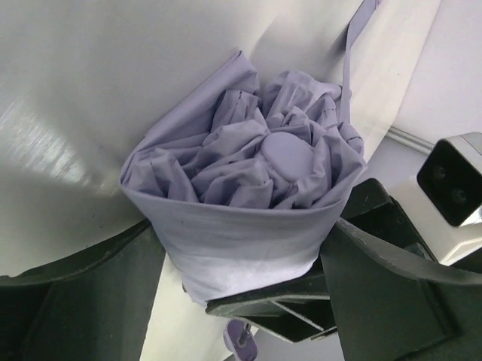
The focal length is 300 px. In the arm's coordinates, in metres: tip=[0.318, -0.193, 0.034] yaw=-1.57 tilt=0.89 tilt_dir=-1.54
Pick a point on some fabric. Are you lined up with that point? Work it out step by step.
Fabric: pixel (242, 178)
Spot straight below the gripper: (239, 213)
Gap right in the image ≈ -0.011 m
Gap up in the image ≈ 0.045 m
Image right, in the arm's axes = (cos(yaw), sin(yaw)) = (cos(-1.57), sin(-1.57)) = (0.001, -1.000)
Image up, in the arm's axes = (-sin(yaw), cos(yaw)) = (1.000, 0.001)
Move = gap right * image right + gap up * image up = -0.011 * (0.001, -1.000) + 0.045 * (1.000, 0.001) = (0.045, 0.011) m
Goal = tip + move = (0.318, -0.193) + (0.045, 0.011) = (0.363, -0.182) m
Length of the move = sqrt(0.045^2 + 0.011^2) = 0.046 m
Lined up (within 0.02 m)? 0.046 >= 0.02, so no
